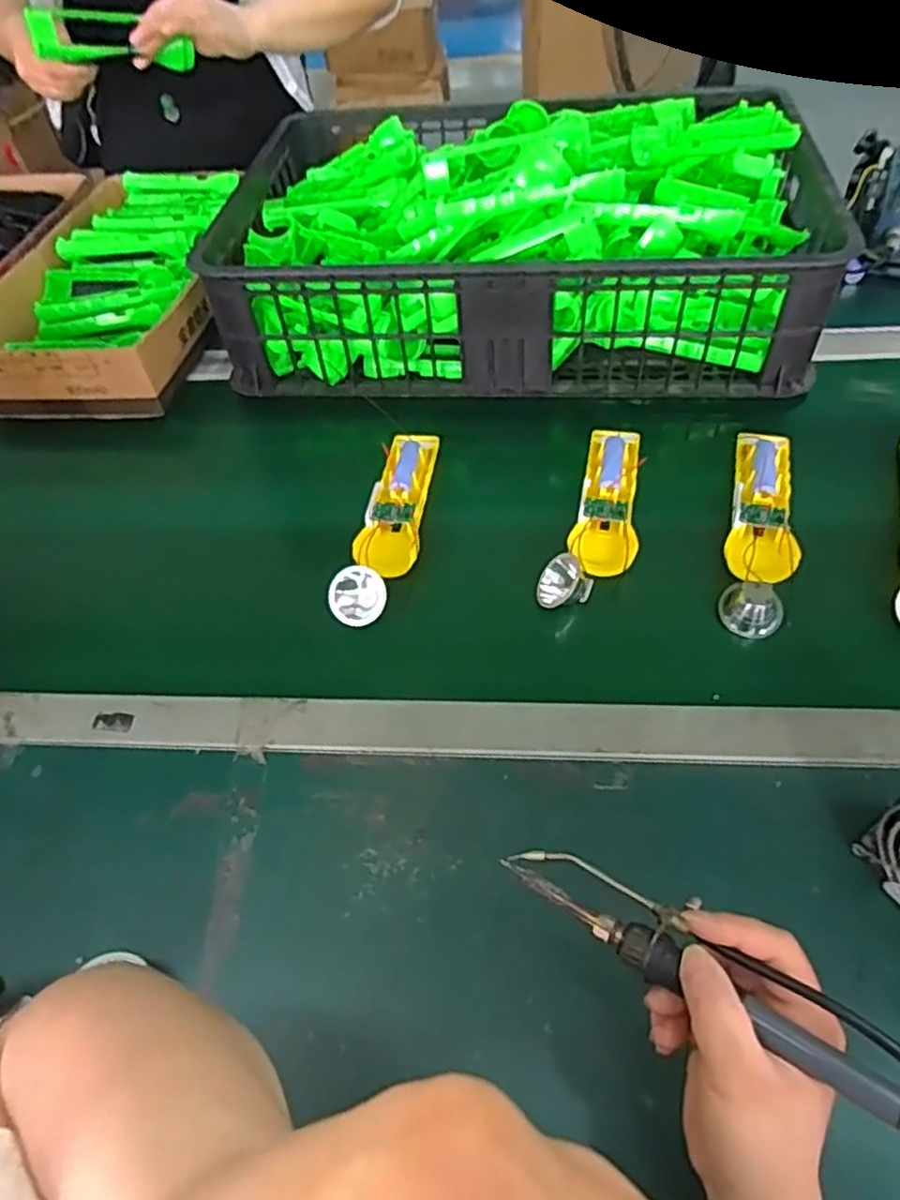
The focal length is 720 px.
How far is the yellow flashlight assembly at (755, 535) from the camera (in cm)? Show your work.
Edges: (776, 435), (752, 640)
True span: about 16.6 cm
Apparent span = sqrt((776 - 752)^2 + (640 - 435)^2) = 206 px
Depth = focal length * true span / apparent span = 720 * 16.6 / 206 = 58.0 cm
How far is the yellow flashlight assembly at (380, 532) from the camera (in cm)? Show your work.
Edges: (428, 435), (352, 627)
True span: about 17.3 cm
Apparent span = sqrt((428 - 352)^2 + (627 - 435)^2) = 206 px
Depth = focal length * true span / apparent span = 720 * 17.3 / 206 = 60.5 cm
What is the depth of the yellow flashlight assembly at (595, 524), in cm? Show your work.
Edges: (637, 433), (574, 603)
True span: about 14.7 cm
Apparent span = sqrt((637 - 574)^2 + (603 - 433)^2) = 181 px
Depth = focal length * true span / apparent span = 720 * 14.7 / 181 = 58.5 cm
